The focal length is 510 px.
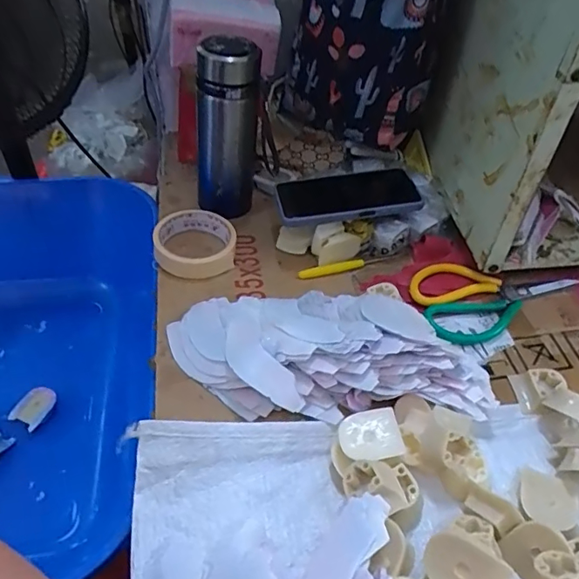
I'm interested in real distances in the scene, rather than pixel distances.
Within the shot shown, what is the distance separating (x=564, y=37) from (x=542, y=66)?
0.105ft

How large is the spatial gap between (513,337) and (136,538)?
0.398 m

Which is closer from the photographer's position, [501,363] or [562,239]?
[501,363]

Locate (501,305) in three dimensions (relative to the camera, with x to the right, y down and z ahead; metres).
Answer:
(0.230, 0.017, 0.552)

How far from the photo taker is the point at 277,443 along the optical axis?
17.00 inches

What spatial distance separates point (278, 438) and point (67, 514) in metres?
0.351

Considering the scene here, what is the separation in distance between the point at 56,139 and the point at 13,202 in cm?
51.0

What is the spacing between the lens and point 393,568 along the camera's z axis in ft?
1.105

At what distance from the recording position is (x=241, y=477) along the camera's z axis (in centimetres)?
41.9

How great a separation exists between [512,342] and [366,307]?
0.157m

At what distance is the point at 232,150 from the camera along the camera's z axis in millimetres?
579

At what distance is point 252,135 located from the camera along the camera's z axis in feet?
1.929

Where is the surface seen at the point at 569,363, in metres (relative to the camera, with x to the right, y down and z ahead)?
(0.281, 0.074, 0.511)

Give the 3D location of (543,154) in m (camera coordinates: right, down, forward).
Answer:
(0.220, -0.116, 0.441)

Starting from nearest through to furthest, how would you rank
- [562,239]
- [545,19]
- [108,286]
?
[545,19] → [562,239] → [108,286]

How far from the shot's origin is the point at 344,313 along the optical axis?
1.650 feet

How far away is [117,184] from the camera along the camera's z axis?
2.478 ft

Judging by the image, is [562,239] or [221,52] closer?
[221,52]

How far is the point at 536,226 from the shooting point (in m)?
0.534

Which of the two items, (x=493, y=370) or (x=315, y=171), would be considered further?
(x=315, y=171)

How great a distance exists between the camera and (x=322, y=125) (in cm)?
63.1

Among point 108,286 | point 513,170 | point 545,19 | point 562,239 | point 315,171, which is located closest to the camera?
point 545,19

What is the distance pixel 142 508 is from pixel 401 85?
483 millimetres
